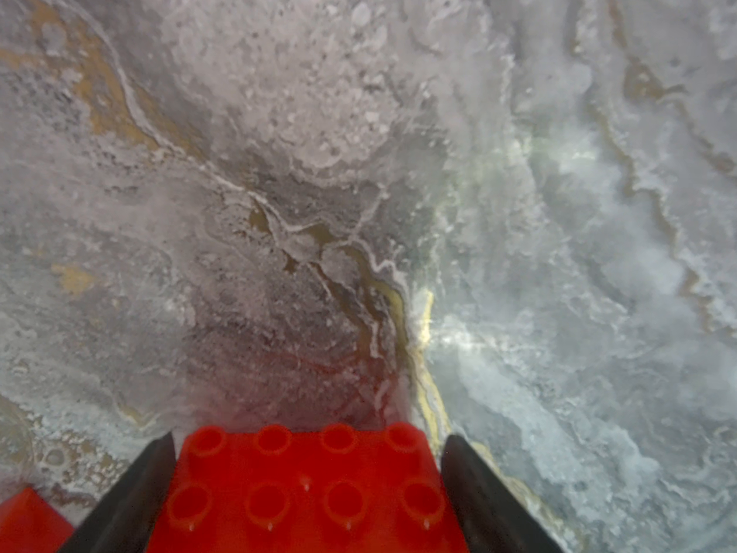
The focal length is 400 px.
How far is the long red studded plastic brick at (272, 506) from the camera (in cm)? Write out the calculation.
Physical size ≈ 5.8 cm
Edge pixels: (164, 506), (450, 506)
Apparent size = 450 − 164 = 286 px
Depth = focal length × physical size ÷ apparent size = 400 × 5.8 ÷ 286 = 8.1 cm
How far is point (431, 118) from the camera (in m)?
0.09
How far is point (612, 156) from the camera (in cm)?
9.2
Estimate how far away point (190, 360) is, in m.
0.10
